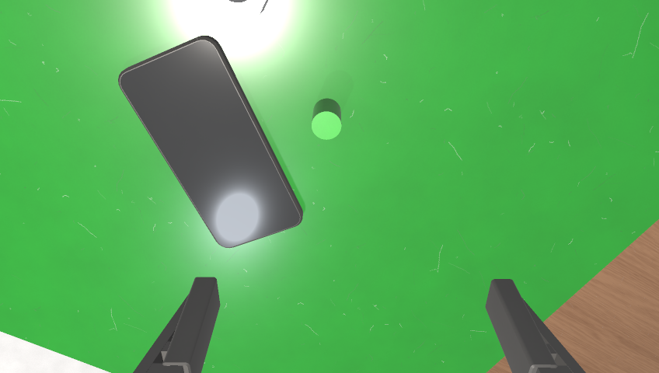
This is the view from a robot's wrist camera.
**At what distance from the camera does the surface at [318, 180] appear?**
~33.7 cm

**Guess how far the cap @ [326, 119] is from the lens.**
~28.7 cm

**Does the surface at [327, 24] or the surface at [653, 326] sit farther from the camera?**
the surface at [653, 326]

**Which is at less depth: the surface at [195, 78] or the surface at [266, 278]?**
the surface at [195, 78]

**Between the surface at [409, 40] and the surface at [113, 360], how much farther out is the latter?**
~13.9 cm

